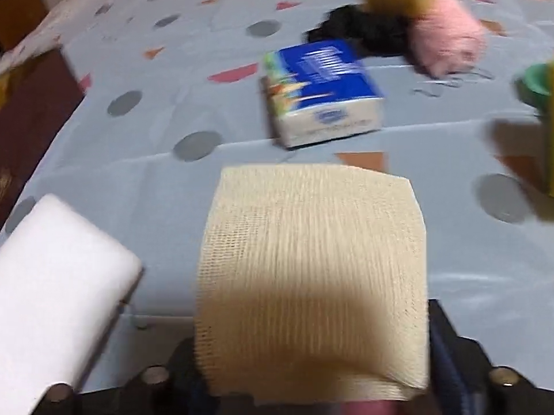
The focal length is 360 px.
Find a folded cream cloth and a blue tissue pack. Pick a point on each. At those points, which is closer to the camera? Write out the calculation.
Folded cream cloth: pixel (310, 281), depth ≈ 8.9 cm
Blue tissue pack: pixel (322, 91), depth ≈ 17.2 cm
Compare the depths: 8.9 < 17.2
Closer to the camera: folded cream cloth
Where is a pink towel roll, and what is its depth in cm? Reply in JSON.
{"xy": [450, 36], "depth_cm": 19.7}
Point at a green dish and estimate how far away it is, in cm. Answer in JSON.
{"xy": [536, 84], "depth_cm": 19.3}
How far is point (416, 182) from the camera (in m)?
0.165
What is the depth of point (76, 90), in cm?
23.4
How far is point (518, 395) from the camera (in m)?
0.065
